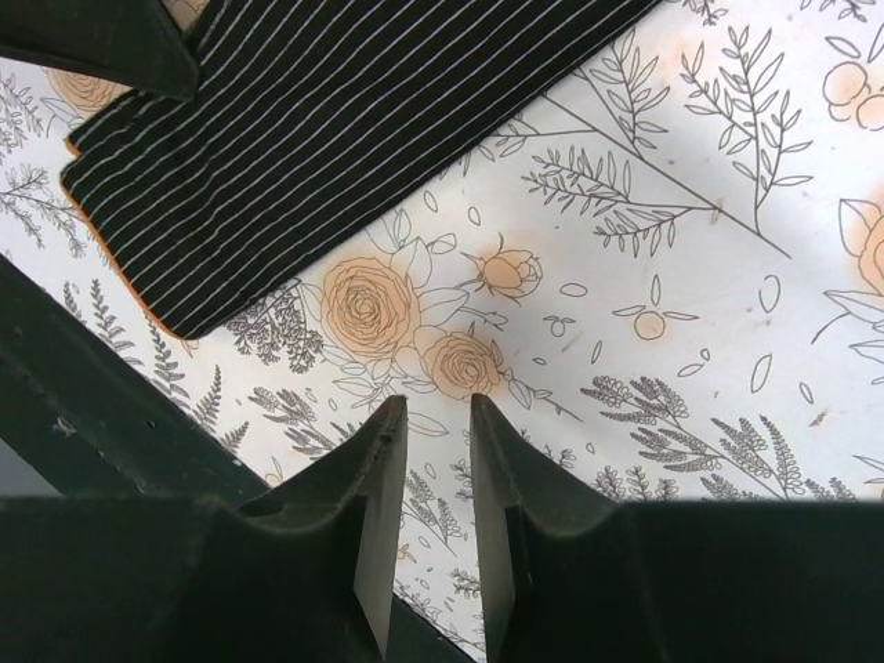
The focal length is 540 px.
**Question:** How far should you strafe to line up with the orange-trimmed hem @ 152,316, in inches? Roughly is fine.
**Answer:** left 5 inches

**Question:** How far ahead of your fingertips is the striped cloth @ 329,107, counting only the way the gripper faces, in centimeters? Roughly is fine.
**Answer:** 8 centimeters

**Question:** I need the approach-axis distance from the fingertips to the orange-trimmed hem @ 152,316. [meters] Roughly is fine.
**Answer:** 0.07 meters

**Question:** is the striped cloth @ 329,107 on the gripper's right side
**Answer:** no

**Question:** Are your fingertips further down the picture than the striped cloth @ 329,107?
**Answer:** yes

